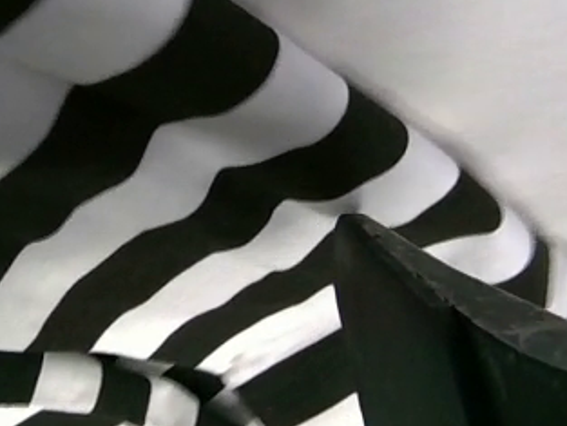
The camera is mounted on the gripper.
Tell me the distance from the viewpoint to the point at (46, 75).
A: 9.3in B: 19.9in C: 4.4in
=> C
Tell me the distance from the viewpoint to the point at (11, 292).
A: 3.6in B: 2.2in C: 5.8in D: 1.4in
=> C
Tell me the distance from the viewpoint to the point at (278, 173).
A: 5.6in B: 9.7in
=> A
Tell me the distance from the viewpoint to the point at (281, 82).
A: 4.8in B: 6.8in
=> A
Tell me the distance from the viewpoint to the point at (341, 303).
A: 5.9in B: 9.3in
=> A
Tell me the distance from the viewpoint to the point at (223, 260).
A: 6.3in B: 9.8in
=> A
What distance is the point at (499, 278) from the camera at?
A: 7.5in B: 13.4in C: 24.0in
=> A
